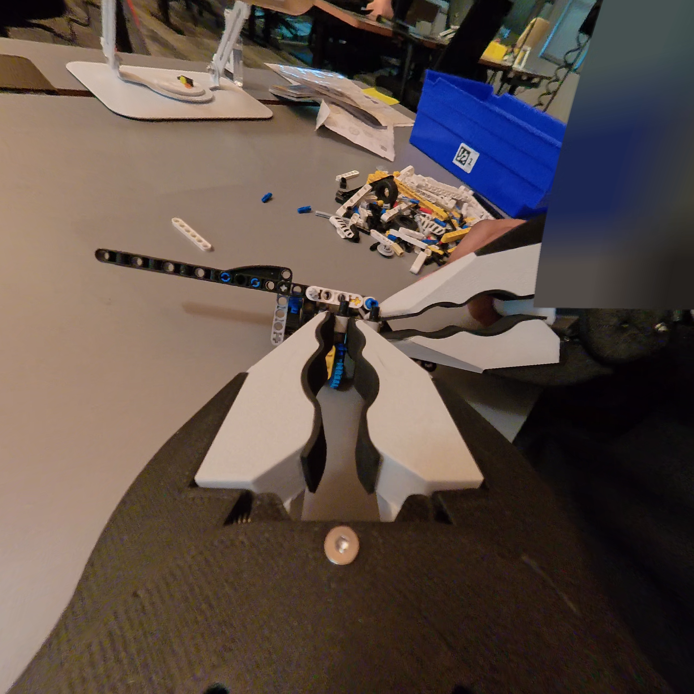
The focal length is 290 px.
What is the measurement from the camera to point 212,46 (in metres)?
3.057

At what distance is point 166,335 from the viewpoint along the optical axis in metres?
0.191

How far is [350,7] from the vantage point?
194.1cm

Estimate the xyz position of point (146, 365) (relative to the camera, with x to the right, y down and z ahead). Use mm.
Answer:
(-121, 11, 176)

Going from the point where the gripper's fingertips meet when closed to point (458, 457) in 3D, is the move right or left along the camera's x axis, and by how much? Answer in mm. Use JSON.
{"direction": "right", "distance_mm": 26}

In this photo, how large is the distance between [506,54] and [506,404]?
15.606 feet

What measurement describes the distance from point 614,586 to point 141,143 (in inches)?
21.29

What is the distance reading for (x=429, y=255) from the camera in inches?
13.00

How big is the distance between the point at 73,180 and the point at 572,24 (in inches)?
294.78

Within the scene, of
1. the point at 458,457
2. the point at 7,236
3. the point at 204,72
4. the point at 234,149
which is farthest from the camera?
the point at 204,72

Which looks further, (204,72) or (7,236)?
(204,72)

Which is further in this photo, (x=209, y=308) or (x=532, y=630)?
(x=209, y=308)

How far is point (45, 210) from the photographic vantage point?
227 millimetres

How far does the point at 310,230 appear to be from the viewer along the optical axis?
0.304 m

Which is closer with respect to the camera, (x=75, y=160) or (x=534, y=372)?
(x=534, y=372)

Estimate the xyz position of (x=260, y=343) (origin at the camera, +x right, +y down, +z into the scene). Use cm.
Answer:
(-6.2, -0.3, 20.7)

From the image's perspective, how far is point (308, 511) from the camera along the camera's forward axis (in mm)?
153

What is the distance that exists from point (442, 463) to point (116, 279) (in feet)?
0.801

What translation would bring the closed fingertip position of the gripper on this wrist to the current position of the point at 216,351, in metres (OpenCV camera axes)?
(-0.087, 0.018, 0.041)

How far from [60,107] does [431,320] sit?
1.521 feet

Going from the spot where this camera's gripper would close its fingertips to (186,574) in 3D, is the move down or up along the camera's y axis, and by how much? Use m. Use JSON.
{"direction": "down", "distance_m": 0.051}

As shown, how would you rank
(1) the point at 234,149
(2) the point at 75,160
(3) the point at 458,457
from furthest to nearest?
(1) the point at 234,149 > (2) the point at 75,160 > (3) the point at 458,457

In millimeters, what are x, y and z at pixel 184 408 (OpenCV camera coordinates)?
(-93, 35, 167)

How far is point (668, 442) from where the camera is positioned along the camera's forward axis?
170 mm

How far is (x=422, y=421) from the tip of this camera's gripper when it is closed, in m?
0.084

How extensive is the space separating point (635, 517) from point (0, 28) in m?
2.449

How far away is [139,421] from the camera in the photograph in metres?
0.157
